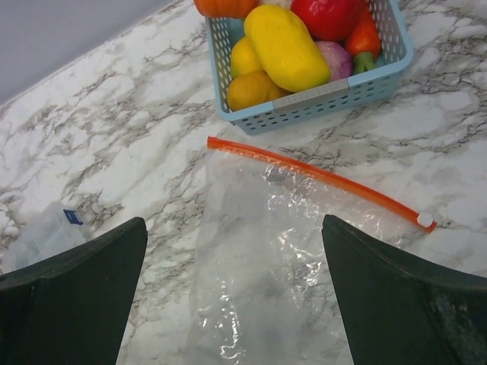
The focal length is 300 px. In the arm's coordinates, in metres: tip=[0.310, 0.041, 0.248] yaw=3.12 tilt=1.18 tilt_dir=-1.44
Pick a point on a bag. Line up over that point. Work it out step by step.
Bag: at (264, 307)
Going straight down, the gripper lands at: (306, 250)
Error right in the picture ≈ -0.056 m
Error up in the picture ≈ -0.066 m
Picture right, in the arm's axes = (cos(yaw), sin(yaw)) = (cos(3.12), sin(3.12)) = (-1.000, 0.022)
Picture up, in the arm's axes = (-sin(yaw), cos(yaw)) = (-0.022, -1.000)
Move = error right * picture right + error up * picture up = -0.056 * (-1.000, 0.022) + (-0.066) * (-0.022, -1.000) = (0.057, 0.065) m
Target = tip + move = (0.310, 0.041) + (0.057, 0.065) = (0.367, 0.106) m
Length of the move = sqrt(0.057^2 + 0.065^2) = 0.086 m
Lined up to begin with (within 0.02 m)? 0.086 >= 0.02, so no
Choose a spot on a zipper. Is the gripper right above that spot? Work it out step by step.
Zipper: at (325, 176)
Going straight down, the gripper lands at: (306, 250)
Error right in the picture ≈ 0.030 m
Error up in the picture ≈ 0.086 m
Picture right, in the arm's axes = (cos(yaw), sin(yaw)) = (cos(3.12), sin(3.12)) = (-1.000, 0.022)
Picture up, in the arm's axes = (-sin(yaw), cos(yaw)) = (-0.022, -1.000)
Move = error right * picture right + error up * picture up = 0.030 * (-1.000, 0.022) + 0.086 * (-0.022, -1.000) = (-0.032, -0.085) m
Target = tip + move = (0.310, 0.041) + (-0.032, -0.085) = (0.278, -0.044) m
Length of the move = sqrt((-0.032)^2 + (-0.085)^2) = 0.091 m
Lined up (within 0.02 m)? 0.091 >= 0.02, so no
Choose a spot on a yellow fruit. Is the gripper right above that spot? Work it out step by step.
Yellow fruit: at (253, 89)
Going straight down, the gripper lands at: (306, 250)
Error right in the picture ≈ -0.036 m
Error up in the picture ≈ 0.175 m
Picture right, in the arm's axes = (cos(yaw), sin(yaw)) = (cos(3.12), sin(3.12)) = (-1.000, 0.022)
Picture up, in the arm's axes = (-sin(yaw), cos(yaw)) = (-0.022, -1.000)
Move = error right * picture right + error up * picture up = -0.036 * (-1.000, 0.022) + 0.175 * (-0.022, -1.000) = (0.032, -0.176) m
Target = tip + move = (0.310, 0.041) + (0.032, -0.176) = (0.342, -0.135) m
Length of the move = sqrt(0.032^2 + (-0.176)^2) = 0.179 m
Lined up (within 0.02 m)? 0.179 >= 0.02, so no
